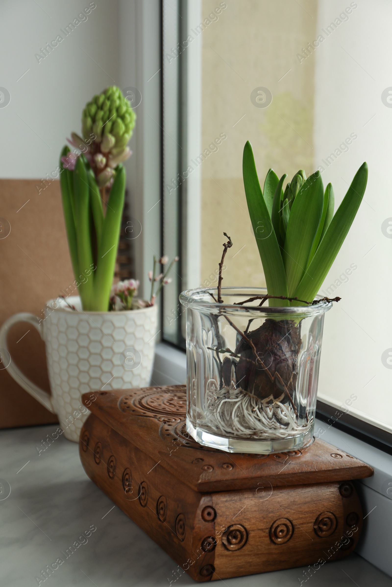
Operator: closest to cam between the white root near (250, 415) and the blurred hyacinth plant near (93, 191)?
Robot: The white root
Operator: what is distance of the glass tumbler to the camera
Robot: 49 centimetres
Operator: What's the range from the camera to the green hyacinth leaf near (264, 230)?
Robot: 49 centimetres
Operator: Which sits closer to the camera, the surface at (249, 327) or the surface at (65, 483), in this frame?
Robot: The surface at (249, 327)
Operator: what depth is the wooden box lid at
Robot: 48 centimetres
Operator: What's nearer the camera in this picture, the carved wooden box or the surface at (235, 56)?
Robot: The carved wooden box
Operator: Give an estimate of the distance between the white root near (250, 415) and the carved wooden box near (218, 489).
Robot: 5 centimetres
